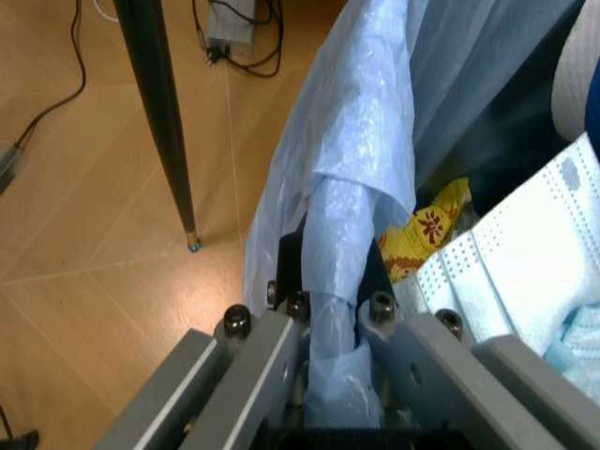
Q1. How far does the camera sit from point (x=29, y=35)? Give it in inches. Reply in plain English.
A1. The distance from the camera to point (x=29, y=35) is 33.0 inches.

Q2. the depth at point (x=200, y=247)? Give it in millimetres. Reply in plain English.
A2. Point (x=200, y=247) sits 775 millimetres from the camera.

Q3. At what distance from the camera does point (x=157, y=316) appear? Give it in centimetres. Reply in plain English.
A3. The camera sees point (x=157, y=316) at a depth of 72.8 centimetres.

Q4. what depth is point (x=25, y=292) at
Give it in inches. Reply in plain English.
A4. The z-distance from the camera to point (x=25, y=292) is 27.6 inches.

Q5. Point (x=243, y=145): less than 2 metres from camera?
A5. yes

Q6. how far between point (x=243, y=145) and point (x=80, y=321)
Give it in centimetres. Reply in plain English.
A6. The distance from point (x=243, y=145) to point (x=80, y=321) is 51.3 centimetres.

